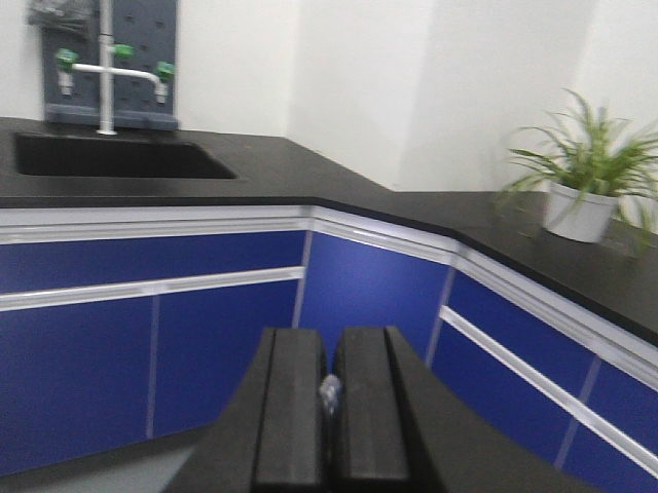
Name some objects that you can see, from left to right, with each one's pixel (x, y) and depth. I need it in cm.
- blue kitchen cabinet: [26, 267]; 101.4 cm
- black sink: [35, 154]; 139.5 cm
- white faucet: [66, 60]; 127.6 cm
- blue kitchen cabinet: [74, 379]; 114.7 cm
- blue kitchen cabinet: [208, 339]; 128.7 cm
- blue kitchen cabinet: [349, 282]; 133.3 cm
- blue kitchen cabinet: [502, 397]; 114.7 cm
- blue kitchen cabinet: [556, 355]; 103.3 cm
- blue kitchen cabinet: [589, 458]; 98.4 cm

